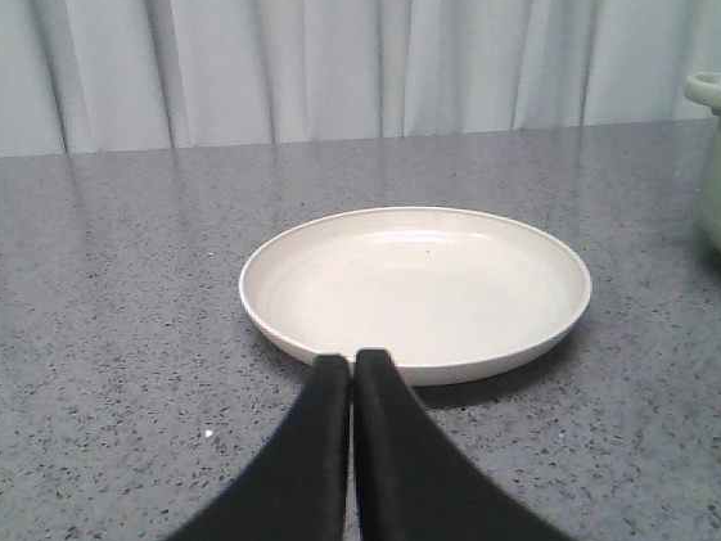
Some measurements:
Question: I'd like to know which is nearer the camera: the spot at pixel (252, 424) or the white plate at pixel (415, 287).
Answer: The spot at pixel (252, 424) is nearer.

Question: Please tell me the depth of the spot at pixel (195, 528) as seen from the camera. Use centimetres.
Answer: Roughly 6.6 centimetres.

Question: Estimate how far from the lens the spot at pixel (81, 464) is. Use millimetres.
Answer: Looks like 278 millimetres.

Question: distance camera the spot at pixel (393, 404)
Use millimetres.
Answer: Somewhere near 96 millimetres.

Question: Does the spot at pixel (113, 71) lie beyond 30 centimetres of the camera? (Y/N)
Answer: Y

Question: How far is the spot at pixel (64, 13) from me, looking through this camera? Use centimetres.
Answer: The camera is 68.6 centimetres from the spot at pixel (64, 13).

